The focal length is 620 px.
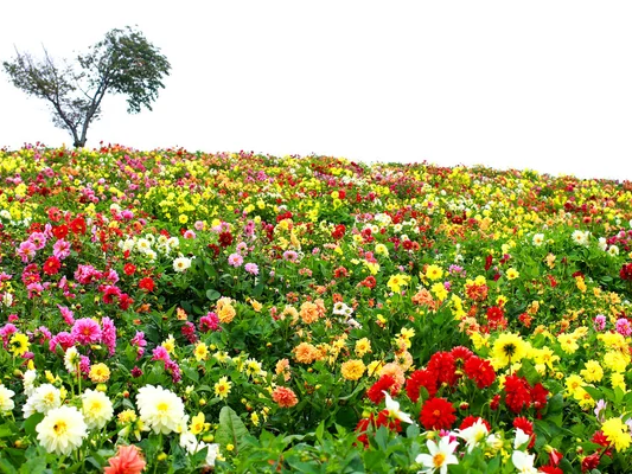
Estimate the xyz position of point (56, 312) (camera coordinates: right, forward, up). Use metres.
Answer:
(-2.01, 4.81, -0.58)

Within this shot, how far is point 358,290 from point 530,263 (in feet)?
7.41

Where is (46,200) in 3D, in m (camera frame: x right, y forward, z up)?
(-4.06, 9.38, 0.55)

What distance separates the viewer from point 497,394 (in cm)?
308

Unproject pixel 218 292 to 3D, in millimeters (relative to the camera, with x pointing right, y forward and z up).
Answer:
(-925, 5915, -524)

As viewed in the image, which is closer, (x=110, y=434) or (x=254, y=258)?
(x=110, y=434)

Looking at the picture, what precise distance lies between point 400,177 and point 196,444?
12844 millimetres

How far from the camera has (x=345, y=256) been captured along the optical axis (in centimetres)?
742

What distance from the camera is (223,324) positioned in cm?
492

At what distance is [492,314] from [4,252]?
4.48 meters

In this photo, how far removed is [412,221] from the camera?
31.6 feet

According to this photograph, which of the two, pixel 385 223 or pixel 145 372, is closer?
pixel 145 372

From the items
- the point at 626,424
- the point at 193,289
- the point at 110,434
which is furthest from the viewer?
the point at 193,289

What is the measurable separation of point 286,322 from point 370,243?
11.7 ft

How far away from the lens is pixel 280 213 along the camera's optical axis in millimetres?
10069

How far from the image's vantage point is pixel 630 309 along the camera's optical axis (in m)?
6.37

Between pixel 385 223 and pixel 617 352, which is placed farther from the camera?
pixel 385 223

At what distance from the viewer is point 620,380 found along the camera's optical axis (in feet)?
11.2

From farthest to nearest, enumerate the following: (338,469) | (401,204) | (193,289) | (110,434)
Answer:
(401,204)
(193,289)
(110,434)
(338,469)

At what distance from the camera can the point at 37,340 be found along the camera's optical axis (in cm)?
395

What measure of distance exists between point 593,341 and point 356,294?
2532 mm

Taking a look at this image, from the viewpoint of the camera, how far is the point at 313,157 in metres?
17.6

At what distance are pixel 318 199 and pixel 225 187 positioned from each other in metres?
1.85
